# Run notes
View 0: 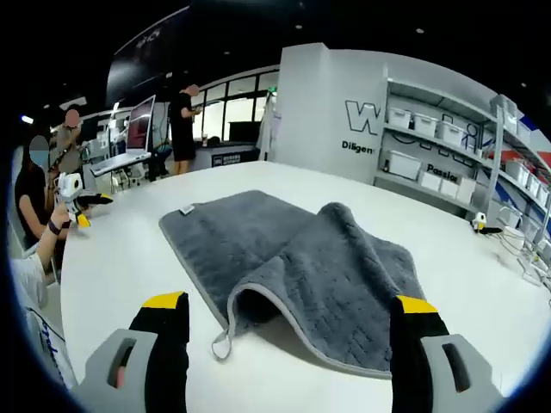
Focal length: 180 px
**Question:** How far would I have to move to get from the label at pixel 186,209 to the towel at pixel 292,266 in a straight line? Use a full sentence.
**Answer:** Measured point to point, the label at pixel 186,209 and the towel at pixel 292,266 are 0.298 meters apart.

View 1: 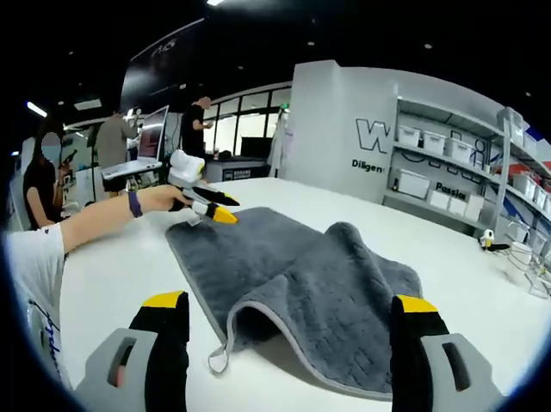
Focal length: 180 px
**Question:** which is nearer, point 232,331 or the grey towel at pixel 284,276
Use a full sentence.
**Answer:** Of point 232,331 and the grey towel at pixel 284,276, the shallower in depth is point 232,331.

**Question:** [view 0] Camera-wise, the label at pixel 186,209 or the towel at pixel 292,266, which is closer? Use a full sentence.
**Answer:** Of the towel at pixel 292,266 and the label at pixel 186,209, the one nearer the lens is the towel.

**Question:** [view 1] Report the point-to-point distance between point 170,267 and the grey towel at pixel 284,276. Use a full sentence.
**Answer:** Measured point to point, point 170,267 and the grey towel at pixel 284,276 are 0.200 meters apart.

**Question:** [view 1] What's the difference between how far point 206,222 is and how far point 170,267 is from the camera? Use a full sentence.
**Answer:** The depth of point 206,222 exceeds that of point 170,267 by 0.163 meters.

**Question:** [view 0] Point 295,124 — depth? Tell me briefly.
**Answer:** The camera's distance to point 295,124 comes out to 2.574 meters.

